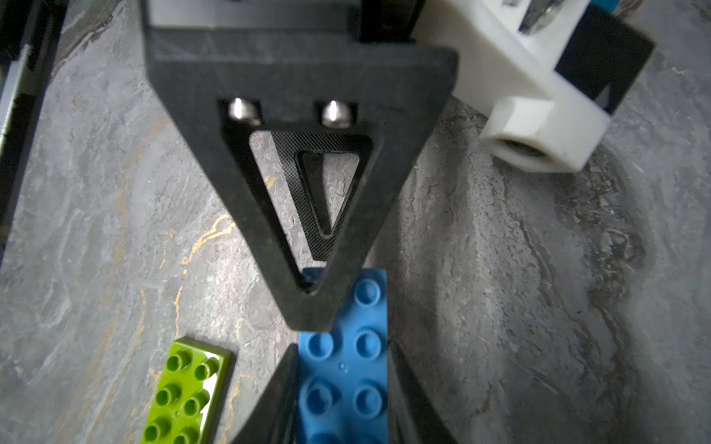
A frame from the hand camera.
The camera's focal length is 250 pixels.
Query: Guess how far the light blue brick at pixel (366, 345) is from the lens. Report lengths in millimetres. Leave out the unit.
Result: 87
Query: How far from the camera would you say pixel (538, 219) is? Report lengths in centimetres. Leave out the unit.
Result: 14.9
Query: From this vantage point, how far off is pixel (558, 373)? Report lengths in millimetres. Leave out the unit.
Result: 137
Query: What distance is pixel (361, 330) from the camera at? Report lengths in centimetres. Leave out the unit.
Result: 8.6
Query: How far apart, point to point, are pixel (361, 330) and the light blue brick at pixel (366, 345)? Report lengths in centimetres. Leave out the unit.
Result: 0.6
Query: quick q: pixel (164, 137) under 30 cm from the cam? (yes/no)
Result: Yes
